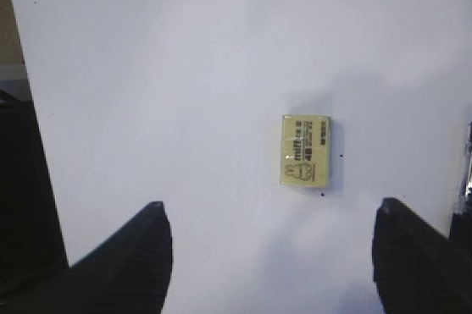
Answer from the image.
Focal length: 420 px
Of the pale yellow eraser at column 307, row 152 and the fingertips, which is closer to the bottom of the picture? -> the fingertips
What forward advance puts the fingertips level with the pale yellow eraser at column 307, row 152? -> 6.3 cm
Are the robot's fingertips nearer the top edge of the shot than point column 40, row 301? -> yes
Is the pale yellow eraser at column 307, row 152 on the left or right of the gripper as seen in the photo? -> right
